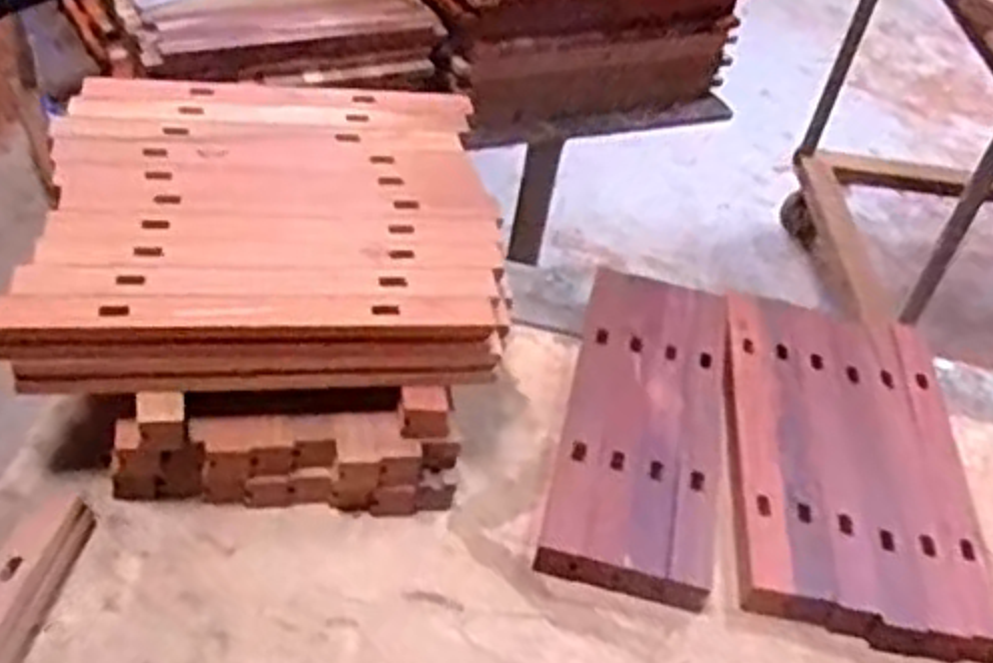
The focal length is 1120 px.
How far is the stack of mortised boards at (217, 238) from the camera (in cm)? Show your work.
Edges: (0, 315), (509, 318)
Real size ≈ 40.0 cm
Size in the image = √((509 − 0)² + (318 − 315)²) = 509 px
Distance from the camera = focal length × real size / size in the image = 1120 × 40.0 / 509 = 88.0 cm
